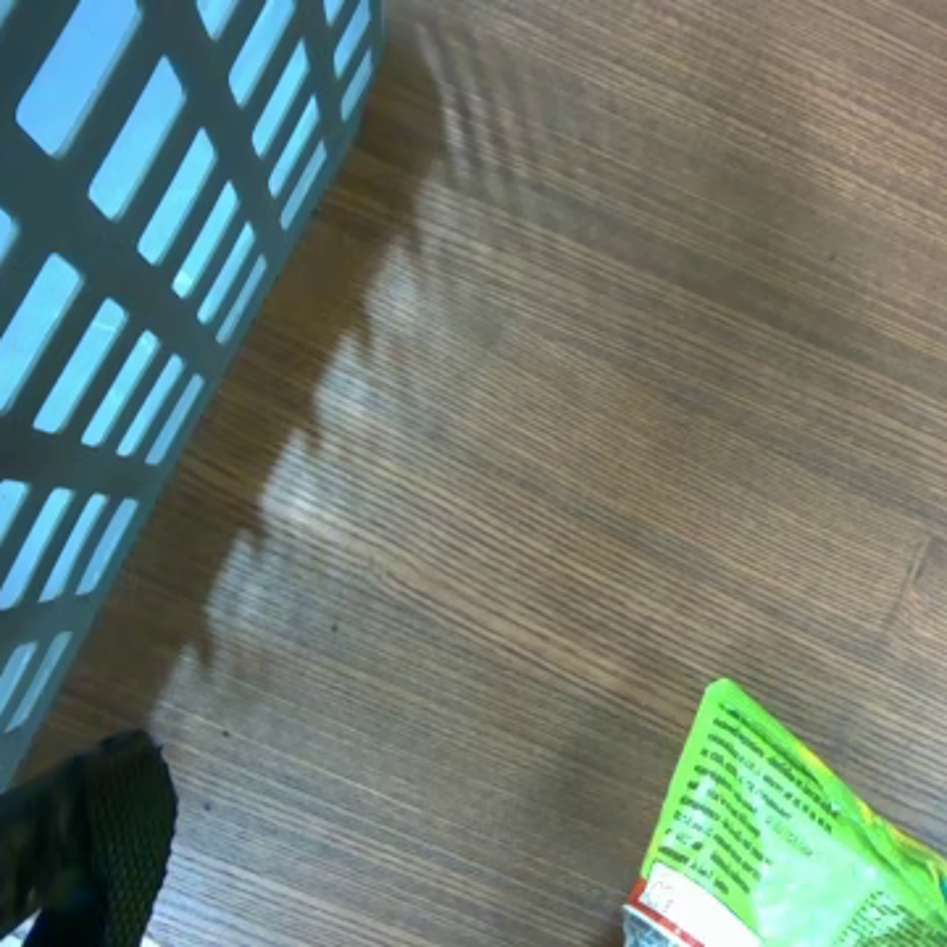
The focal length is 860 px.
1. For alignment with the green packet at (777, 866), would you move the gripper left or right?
Right, judging by the image.
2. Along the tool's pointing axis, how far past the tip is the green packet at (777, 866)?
Approximately 10.3 centimetres.
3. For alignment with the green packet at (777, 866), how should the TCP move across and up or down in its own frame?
Move 5.2 centimetres right and 14.0 centimetres down.
